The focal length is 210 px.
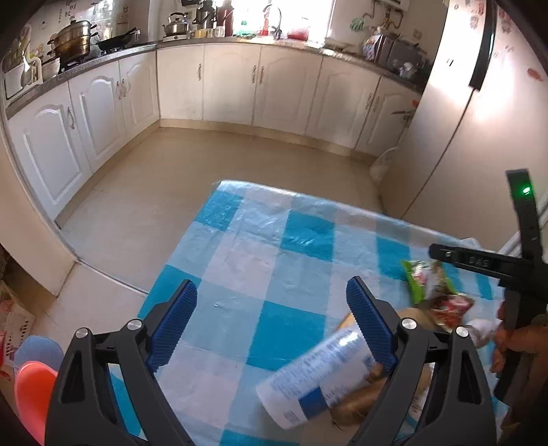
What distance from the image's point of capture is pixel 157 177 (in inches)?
43.54

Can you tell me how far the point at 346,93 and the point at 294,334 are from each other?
1482 mm

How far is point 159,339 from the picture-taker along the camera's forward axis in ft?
0.207

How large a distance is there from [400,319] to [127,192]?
1.300 meters

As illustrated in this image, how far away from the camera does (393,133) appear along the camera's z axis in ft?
4.167

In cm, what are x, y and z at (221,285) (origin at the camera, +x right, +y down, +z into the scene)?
(-4.2, 5.2, 16.9)

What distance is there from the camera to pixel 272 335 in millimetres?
147

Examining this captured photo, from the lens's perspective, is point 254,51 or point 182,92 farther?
point 182,92

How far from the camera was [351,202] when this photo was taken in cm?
118.0

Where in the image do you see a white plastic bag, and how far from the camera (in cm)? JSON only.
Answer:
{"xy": [381, 164], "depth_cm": 120.2}

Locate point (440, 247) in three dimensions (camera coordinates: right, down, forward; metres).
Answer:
(0.196, 0.027, 0.183)

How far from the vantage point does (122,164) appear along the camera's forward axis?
1.149 meters

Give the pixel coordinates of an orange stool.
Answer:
[30, 391]

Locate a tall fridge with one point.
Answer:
(455, 120)

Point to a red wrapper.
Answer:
(449,306)

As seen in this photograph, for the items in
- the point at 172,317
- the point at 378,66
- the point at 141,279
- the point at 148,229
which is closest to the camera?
the point at 172,317

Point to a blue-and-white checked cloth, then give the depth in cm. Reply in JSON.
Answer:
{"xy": [301, 236], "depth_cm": 21.8}

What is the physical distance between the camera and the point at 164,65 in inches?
43.49

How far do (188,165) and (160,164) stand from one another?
0.654 ft

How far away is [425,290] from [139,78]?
1.762 metres

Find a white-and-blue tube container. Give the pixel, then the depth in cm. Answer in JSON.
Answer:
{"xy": [318, 374], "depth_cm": 9.4}

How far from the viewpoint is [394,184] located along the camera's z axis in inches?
41.44

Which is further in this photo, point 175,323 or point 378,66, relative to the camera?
point 378,66
